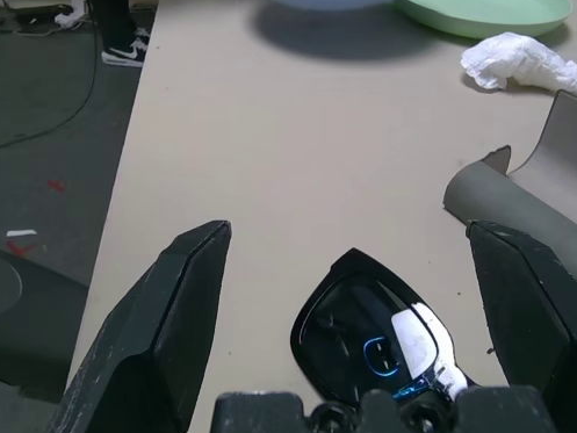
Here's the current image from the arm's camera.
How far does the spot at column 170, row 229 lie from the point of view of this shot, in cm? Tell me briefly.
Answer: From the viewpoint of this photo, the spot at column 170, row 229 is 23.8 centimetres away.
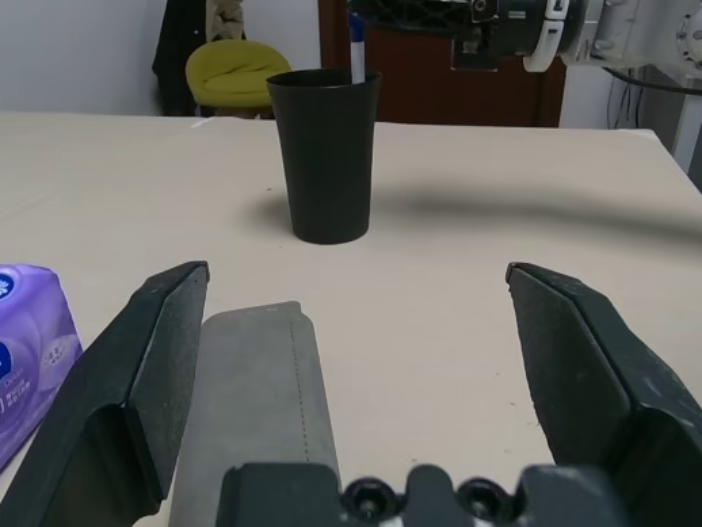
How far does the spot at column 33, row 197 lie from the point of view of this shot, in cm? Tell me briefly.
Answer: From the viewpoint of this photo, the spot at column 33, row 197 is 55.0 centimetres away.
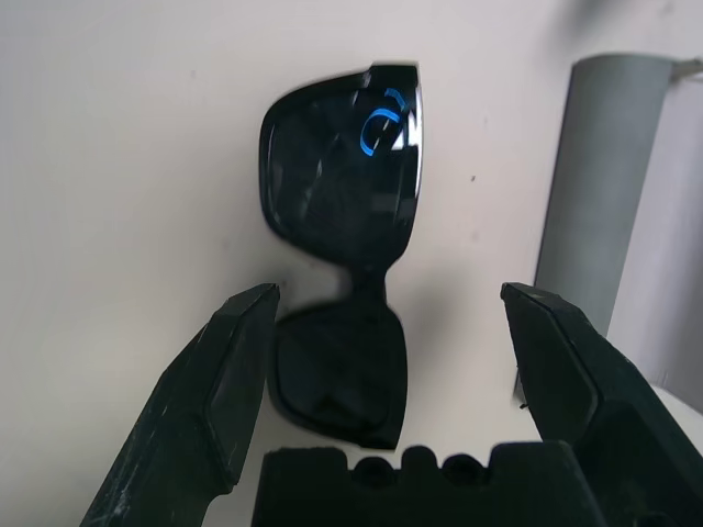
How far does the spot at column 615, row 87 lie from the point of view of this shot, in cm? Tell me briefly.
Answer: From the viewpoint of this photo, the spot at column 615, row 87 is 16.5 centimetres away.
